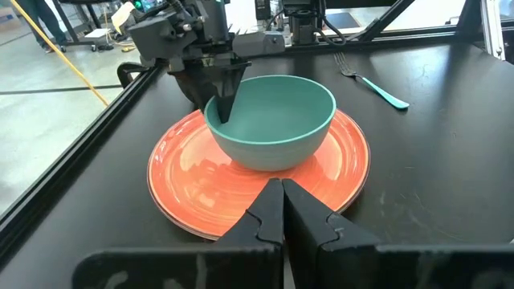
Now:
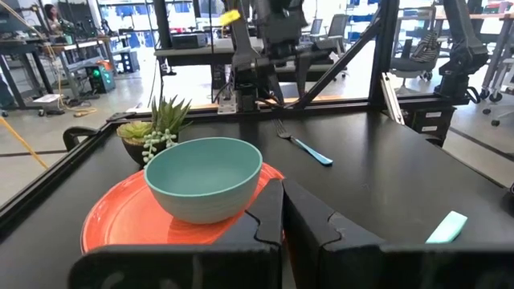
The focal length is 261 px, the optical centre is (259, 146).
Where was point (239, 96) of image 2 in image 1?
[296, 26]
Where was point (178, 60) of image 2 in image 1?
out of view
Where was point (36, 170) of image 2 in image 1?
[96, 104]
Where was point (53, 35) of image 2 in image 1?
out of view
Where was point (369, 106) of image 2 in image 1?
[456, 36]
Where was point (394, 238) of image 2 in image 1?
[488, 201]
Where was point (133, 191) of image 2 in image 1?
[192, 131]
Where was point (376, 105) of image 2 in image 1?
[466, 35]
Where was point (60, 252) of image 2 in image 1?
[130, 188]
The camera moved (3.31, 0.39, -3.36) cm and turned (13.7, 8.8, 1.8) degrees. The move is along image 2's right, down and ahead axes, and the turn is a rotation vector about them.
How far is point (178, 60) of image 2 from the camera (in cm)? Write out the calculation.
Same point in image 1: out of view, so can't triangulate
Estimated depth ≈ 106.9 cm
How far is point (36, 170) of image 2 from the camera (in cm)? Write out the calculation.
Same point in image 1: (96, 104)
Lens distortion: small
Corrected for the turn = (96, 104) rotated by (-13.7, -8.8, -1.8) degrees = (35, 172)
Shift in y = 172 − 170 = 2 px, too small to triangulate
Estimated depth ≈ 221.6 cm
